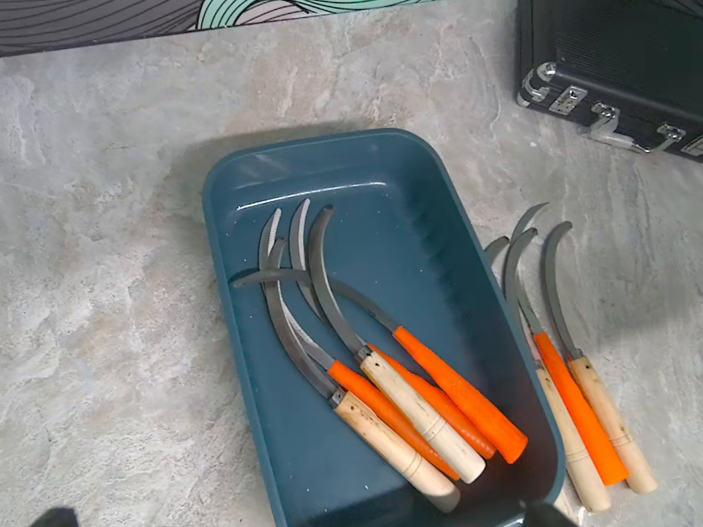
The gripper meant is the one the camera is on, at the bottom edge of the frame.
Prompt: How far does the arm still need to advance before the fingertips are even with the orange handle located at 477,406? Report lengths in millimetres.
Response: ~247 mm

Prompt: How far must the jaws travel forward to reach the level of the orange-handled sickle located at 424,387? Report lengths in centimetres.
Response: ~26.3 cm

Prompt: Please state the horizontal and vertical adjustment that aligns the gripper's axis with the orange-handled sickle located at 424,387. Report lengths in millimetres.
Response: right: 116 mm and down: 199 mm

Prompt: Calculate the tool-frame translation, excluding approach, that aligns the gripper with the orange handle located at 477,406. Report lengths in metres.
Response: right: 0.162 m and down: 0.206 m

